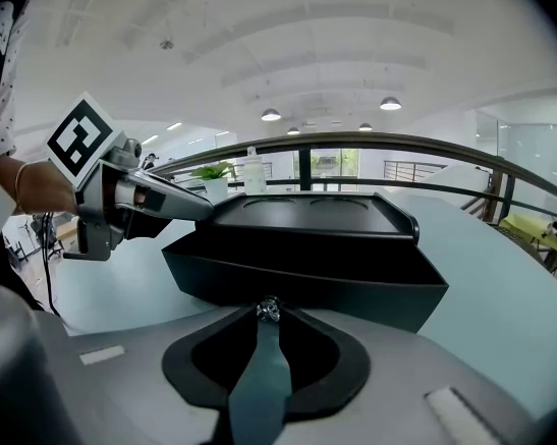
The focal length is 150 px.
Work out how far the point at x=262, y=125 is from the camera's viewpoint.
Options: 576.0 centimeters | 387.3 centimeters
576.0 centimeters
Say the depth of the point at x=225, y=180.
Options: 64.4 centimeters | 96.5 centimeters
64.4 centimeters
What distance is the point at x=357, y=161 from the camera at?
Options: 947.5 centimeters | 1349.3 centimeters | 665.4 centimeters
665.4 centimeters
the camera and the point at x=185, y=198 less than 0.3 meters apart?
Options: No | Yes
Yes
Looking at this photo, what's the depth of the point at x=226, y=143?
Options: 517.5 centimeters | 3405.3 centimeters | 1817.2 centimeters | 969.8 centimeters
517.5 centimeters
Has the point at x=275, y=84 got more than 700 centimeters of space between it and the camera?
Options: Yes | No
No
